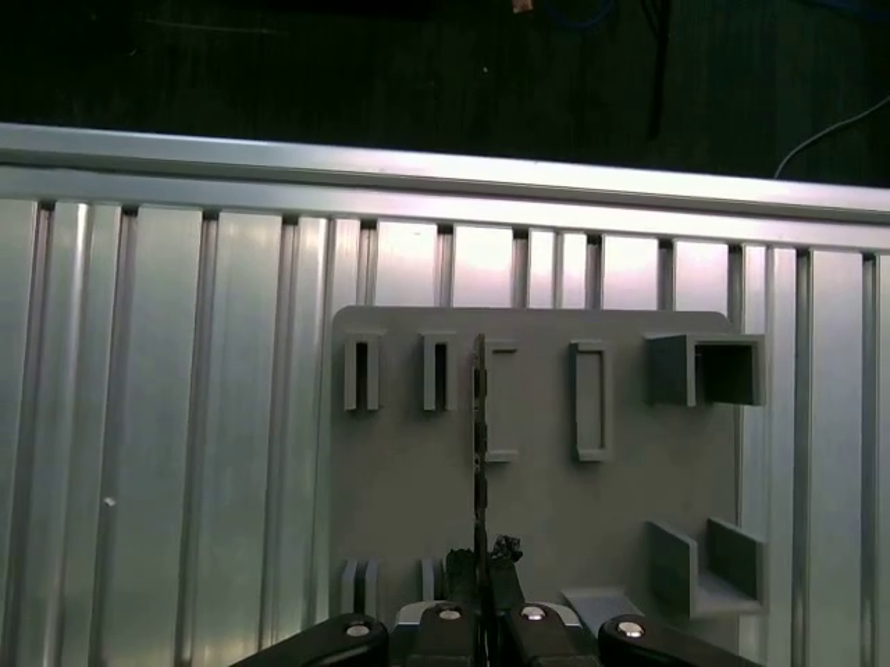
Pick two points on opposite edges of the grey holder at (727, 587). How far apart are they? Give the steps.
Physical span ≈ 5.1 cm
Edge pixels: (649, 570), (763, 566)
Apparent span = √((763 - 649)² + (570 - 566)²) = 114 px
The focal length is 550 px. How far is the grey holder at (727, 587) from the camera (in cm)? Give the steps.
Depth = focal length · physical span / apparent span = 550 · 5.1 / 114 = 24.6 cm
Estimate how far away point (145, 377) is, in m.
0.268
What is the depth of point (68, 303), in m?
0.266
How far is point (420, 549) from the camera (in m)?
0.270
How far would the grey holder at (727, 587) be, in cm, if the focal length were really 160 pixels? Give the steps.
Depth = focal length · physical span / apparent span = 160 · 5.1 / 114 = 7.2 cm
